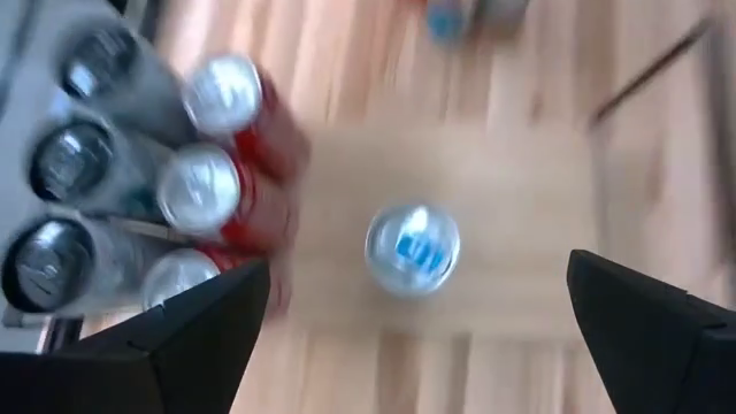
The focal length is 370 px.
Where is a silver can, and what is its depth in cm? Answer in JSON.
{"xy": [119, 79], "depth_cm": 22.2}
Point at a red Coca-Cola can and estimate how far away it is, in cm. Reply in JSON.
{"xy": [223, 202], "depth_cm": 23.3}
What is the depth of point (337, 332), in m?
0.372
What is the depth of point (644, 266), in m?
0.359
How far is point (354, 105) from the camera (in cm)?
42.1
